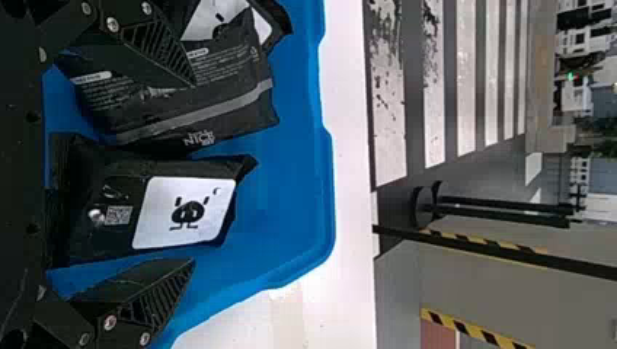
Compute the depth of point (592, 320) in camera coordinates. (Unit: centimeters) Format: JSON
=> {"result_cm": 175.5}
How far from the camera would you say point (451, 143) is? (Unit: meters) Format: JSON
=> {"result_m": 2.859}
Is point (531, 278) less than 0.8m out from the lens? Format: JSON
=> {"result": false}
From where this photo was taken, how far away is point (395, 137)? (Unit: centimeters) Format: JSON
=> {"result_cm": 207.4}
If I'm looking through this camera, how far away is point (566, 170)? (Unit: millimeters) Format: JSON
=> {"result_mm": 9061}
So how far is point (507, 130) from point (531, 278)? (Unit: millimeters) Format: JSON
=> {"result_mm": 3183}
